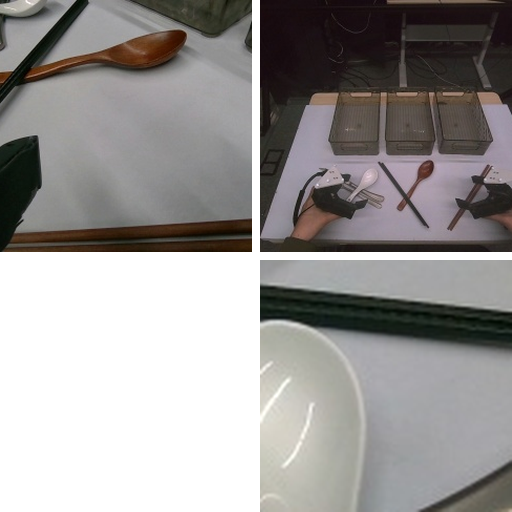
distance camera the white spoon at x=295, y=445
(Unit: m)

roughly 0.148 m

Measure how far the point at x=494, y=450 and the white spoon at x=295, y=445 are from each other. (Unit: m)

roughly 0.061 m

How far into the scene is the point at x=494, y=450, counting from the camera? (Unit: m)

roughly 0.170 m

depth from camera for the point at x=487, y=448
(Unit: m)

roughly 0.171 m

